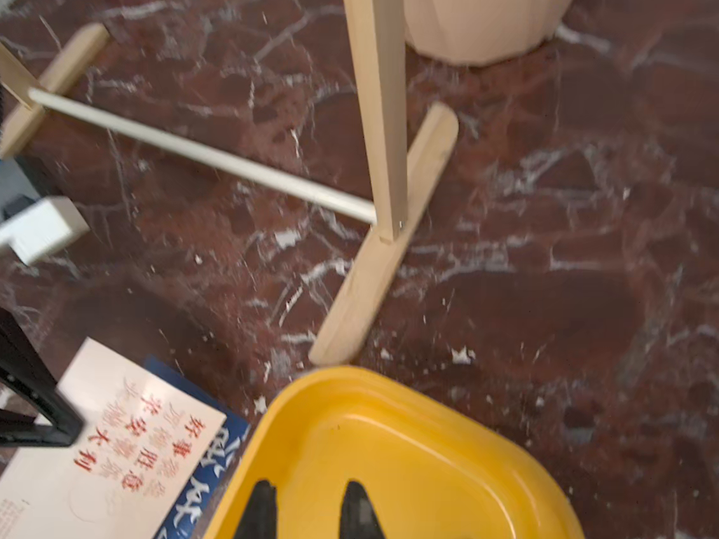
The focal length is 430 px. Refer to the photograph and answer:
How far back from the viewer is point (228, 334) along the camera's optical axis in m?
0.323

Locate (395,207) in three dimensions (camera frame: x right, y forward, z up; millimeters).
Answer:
(21, 291, 39)

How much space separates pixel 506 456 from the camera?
223 millimetres

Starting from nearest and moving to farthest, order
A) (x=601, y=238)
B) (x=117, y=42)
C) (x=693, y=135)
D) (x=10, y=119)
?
(x=601, y=238), (x=693, y=135), (x=10, y=119), (x=117, y=42)

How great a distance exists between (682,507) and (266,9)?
1.692 feet

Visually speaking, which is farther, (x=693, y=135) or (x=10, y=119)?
(x=10, y=119)

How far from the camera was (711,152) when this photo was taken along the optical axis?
0.343 metres

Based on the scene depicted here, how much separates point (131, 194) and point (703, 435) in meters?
0.454

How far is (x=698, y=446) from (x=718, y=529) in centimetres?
3.9

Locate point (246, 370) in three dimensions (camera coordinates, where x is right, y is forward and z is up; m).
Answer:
(-0.085, 0.312, -0.070)

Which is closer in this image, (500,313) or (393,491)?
(393,491)

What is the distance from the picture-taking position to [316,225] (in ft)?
1.152

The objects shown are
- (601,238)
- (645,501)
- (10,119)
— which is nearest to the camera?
(645,501)

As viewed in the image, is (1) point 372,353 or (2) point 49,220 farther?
(1) point 372,353

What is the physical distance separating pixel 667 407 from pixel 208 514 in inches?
11.52

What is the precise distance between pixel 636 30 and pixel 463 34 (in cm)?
15.2

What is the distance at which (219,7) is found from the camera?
0.466m

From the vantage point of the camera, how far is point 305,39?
432mm

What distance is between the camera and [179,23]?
18.31 inches

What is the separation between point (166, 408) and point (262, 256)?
13.3 centimetres

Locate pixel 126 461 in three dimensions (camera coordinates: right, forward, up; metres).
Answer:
(-0.144, 0.251, -0.110)

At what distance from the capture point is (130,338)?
329 millimetres

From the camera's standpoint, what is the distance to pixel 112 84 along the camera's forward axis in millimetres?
440
